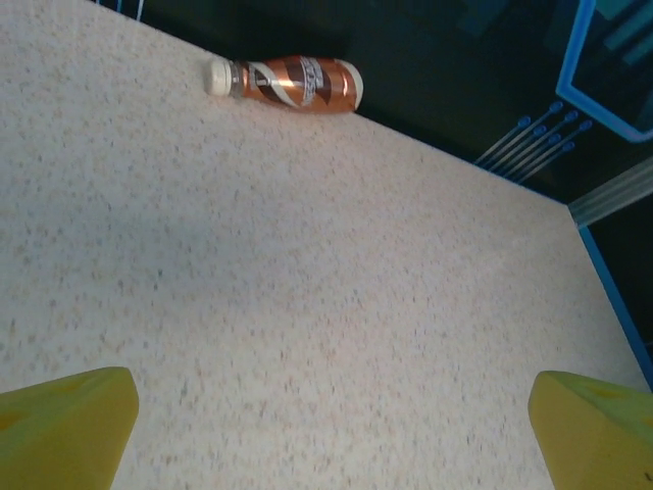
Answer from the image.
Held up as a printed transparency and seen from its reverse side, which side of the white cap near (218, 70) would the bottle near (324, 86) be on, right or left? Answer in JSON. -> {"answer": "left"}
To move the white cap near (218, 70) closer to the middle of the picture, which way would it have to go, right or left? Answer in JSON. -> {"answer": "right"}
